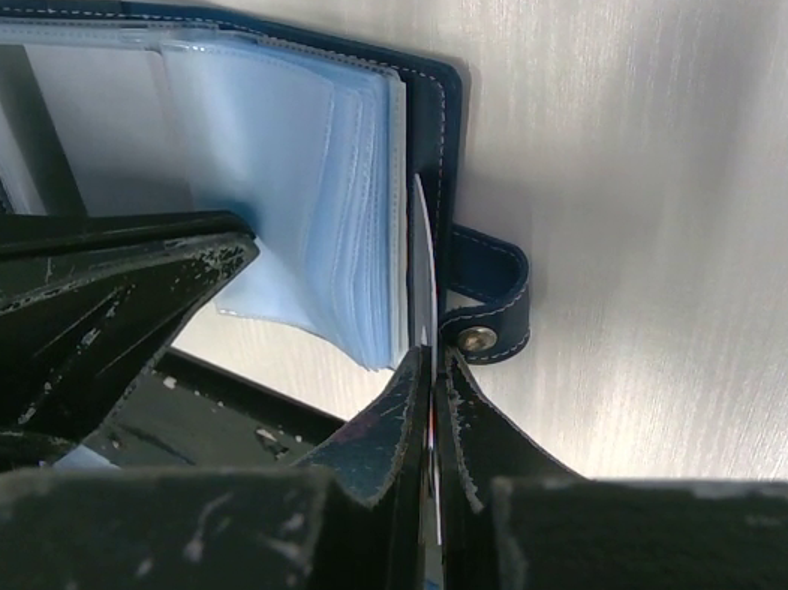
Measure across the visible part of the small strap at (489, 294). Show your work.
True size ≈ 3.2 cm
Opposite edges: (481, 363), (496, 238)
Size in pixels = √((496 - 481)² + (363 - 238)²) = 126 px
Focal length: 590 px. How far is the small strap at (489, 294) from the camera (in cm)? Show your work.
Distance = focal length · true size / size in pixels = 590 · 3.2 / 126 = 15.0 cm
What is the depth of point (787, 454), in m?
0.143
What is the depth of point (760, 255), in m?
0.121
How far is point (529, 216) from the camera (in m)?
0.143
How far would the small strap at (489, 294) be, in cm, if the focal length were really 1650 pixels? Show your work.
Distance = focal length · true size / size in pixels = 1650 · 3.2 / 126 = 41.9 cm
